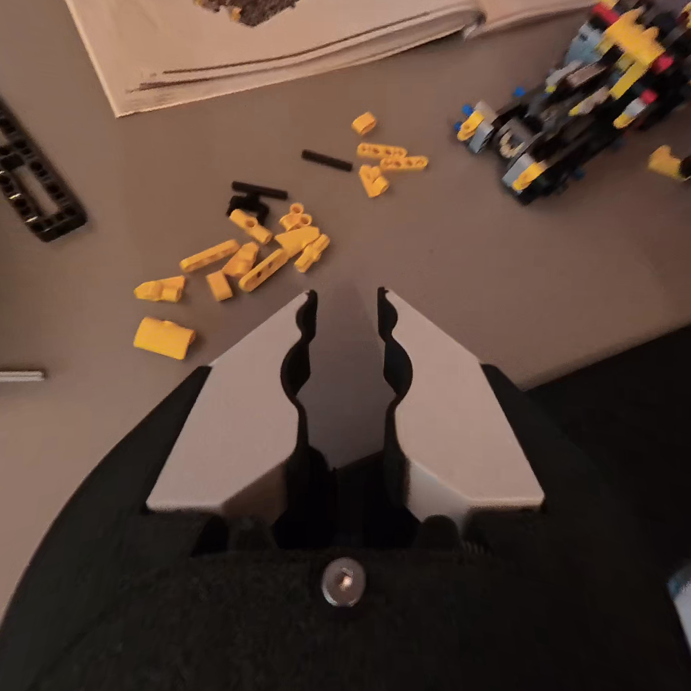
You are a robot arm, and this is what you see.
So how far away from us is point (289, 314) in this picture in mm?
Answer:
115
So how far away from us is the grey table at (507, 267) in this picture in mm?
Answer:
224
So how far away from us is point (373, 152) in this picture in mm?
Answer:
226
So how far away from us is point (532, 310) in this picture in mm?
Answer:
219
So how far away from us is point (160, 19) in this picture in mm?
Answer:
229
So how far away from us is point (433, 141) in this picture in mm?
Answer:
240
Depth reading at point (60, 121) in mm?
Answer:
204
